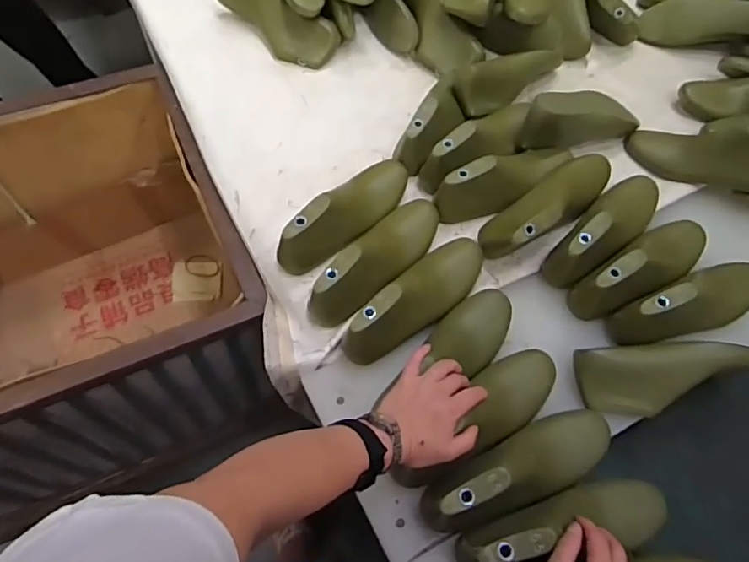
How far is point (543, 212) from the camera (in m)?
0.712
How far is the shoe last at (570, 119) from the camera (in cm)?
80.7
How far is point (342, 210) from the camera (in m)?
0.704
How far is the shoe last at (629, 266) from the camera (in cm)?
71.2
